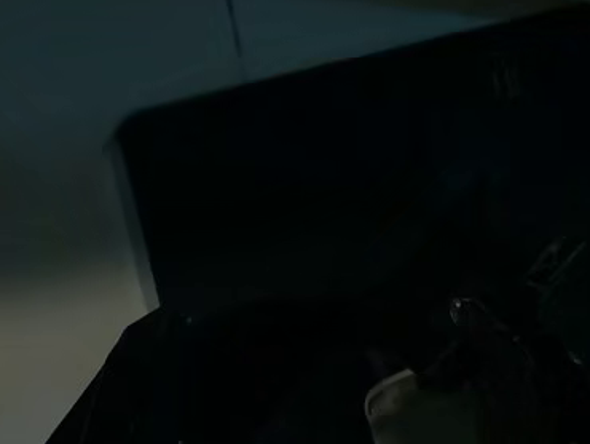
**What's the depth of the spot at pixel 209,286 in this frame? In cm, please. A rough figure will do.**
68 centimetres

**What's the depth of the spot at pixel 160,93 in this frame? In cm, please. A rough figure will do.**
68 centimetres

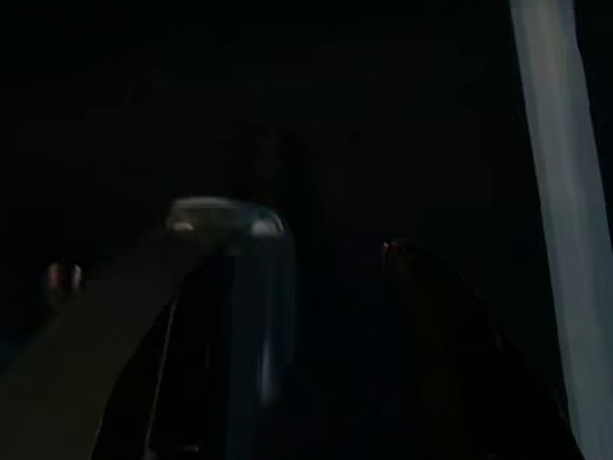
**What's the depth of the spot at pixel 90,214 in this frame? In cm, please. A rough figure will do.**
66 centimetres

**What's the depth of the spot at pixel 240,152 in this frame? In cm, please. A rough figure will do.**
65 centimetres

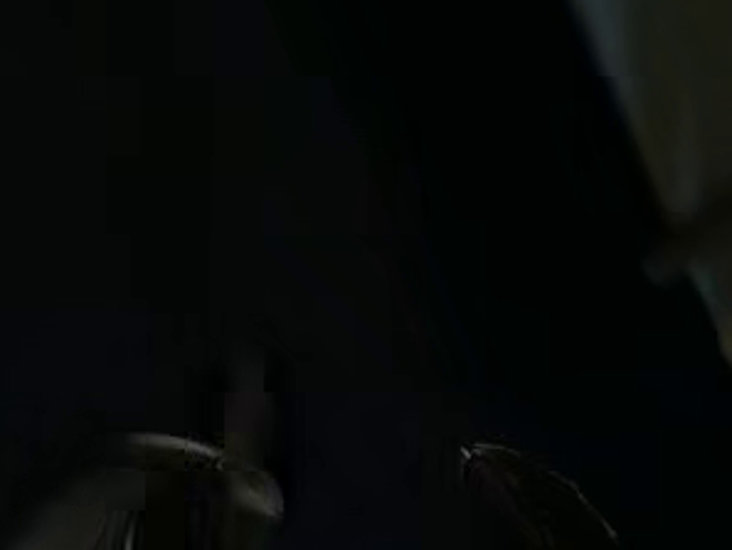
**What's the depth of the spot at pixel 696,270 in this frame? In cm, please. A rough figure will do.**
68 centimetres

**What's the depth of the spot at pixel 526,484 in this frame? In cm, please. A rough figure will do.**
10 centimetres

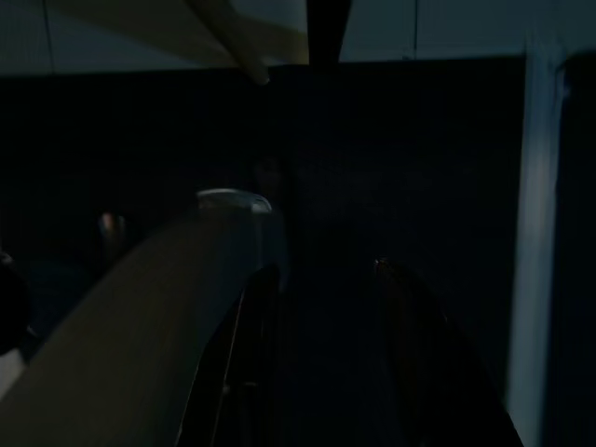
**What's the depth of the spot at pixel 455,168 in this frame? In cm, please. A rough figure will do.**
63 centimetres

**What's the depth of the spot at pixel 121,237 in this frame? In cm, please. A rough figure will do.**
64 centimetres

